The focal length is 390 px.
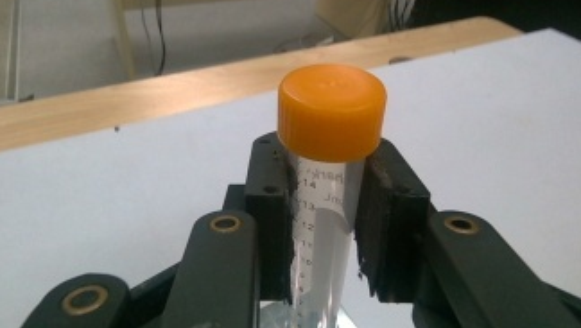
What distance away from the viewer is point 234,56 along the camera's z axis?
178.3 centimetres

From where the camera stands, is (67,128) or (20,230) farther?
(67,128)

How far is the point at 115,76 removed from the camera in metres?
1.660

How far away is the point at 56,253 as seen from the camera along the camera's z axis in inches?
9.03

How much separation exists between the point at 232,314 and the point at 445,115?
1.206 ft

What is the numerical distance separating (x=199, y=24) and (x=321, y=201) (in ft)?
6.972

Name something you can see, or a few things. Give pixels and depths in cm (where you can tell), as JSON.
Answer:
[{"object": "clear graduated tube", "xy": [320, 241]}, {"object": "orange cap", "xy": [330, 112], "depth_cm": 8.1}]

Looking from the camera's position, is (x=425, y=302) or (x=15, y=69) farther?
(x=15, y=69)

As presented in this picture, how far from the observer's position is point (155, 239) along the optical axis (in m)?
0.244

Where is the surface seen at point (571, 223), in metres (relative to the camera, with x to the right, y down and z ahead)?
(0.202, 0.043, 0.285)

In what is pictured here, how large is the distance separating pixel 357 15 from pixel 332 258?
2.021 metres

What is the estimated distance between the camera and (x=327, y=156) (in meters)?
0.086

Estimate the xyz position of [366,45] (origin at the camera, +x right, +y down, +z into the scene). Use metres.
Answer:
(0.102, -0.159, 0.522)

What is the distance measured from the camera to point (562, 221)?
28.6 centimetres

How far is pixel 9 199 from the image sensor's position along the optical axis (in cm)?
25.7

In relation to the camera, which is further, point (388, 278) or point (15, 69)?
point (15, 69)

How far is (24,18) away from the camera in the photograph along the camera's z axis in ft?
6.678

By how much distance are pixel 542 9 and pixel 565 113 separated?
3.299ft
